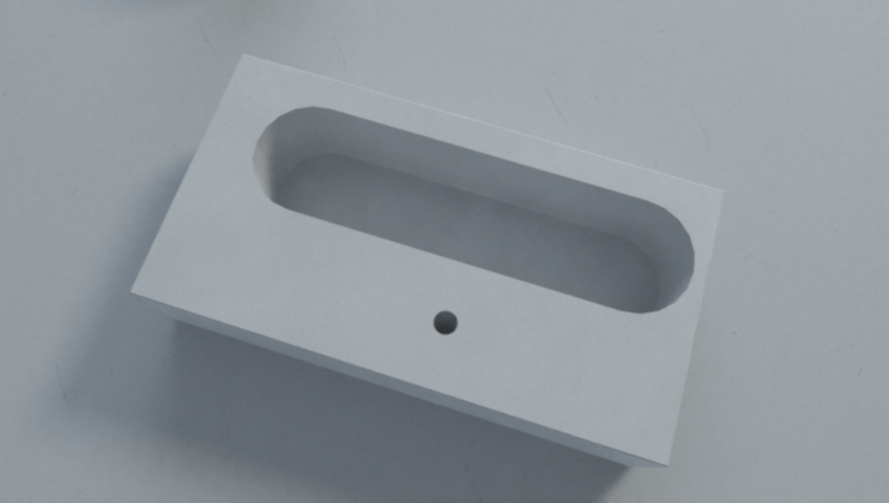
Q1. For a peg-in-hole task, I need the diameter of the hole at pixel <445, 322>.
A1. 0.9 cm.

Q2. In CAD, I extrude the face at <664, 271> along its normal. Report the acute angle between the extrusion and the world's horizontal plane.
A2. 0°.

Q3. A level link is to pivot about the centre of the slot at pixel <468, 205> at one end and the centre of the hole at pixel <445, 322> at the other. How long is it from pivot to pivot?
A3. 4.6 cm.

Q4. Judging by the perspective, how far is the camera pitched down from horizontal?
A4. 72°.

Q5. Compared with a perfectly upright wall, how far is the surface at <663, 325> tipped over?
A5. 90°.

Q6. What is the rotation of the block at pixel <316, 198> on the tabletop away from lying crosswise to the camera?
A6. 18°.

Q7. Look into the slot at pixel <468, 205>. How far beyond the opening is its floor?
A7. 4.2 cm.

